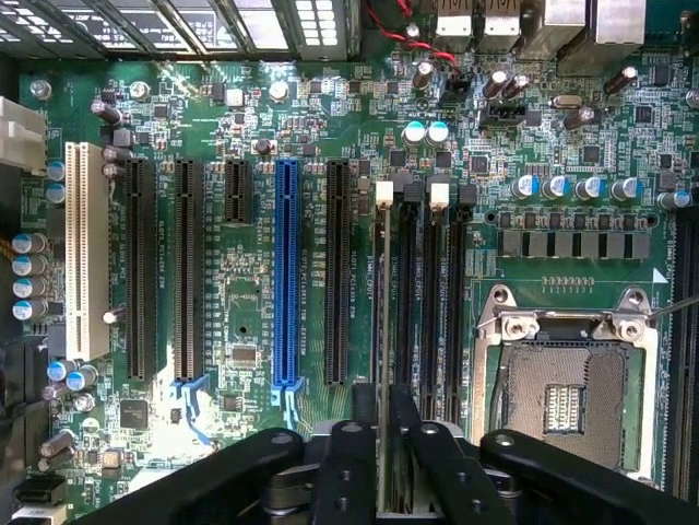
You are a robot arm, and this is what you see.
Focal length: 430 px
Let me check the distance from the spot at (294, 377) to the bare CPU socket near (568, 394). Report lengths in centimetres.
11.4 cm
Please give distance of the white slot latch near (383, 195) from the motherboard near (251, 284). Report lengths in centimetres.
6.7 cm
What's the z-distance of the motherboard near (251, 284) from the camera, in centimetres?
18.1 cm
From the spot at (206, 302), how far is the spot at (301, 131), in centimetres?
8.2 cm
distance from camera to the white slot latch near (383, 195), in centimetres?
16.0 cm
